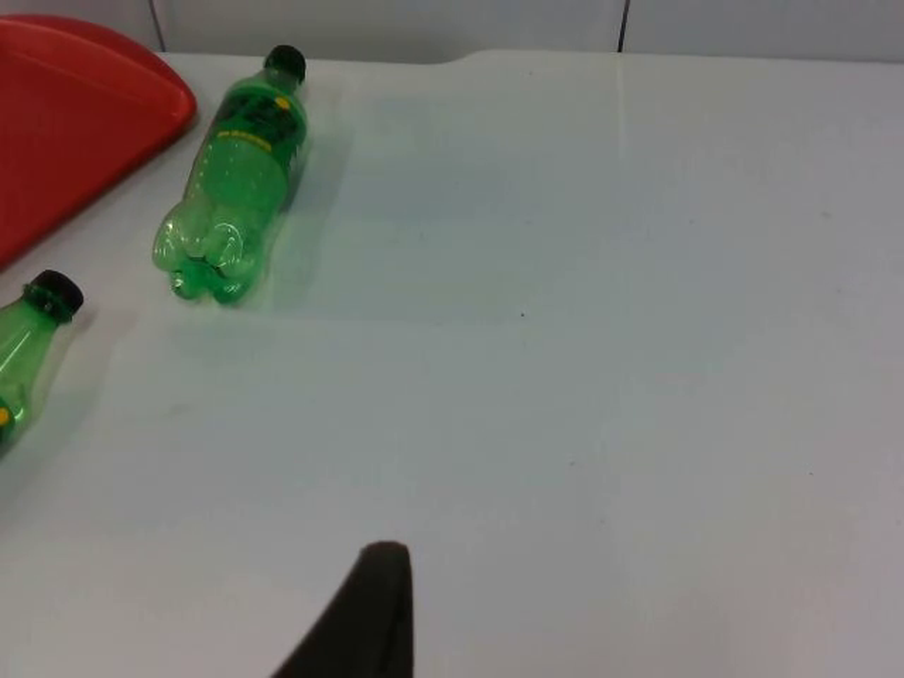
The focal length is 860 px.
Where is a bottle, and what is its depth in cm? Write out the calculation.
Position in the image: (212, 236)
Endpoints: (198, 153), (285, 196)
Size in the image = √((285 − 198)² + (196 − 153)²) = 97 px
True size ≈ 5.9 cm
Distance = focal length × true size / size in the image = 860 × 5.9 / 97 = 52.3 cm
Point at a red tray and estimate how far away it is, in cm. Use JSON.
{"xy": [92, 105], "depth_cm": 66.9}
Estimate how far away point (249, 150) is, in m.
0.545
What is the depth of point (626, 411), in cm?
47.7
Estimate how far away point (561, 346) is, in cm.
50.9
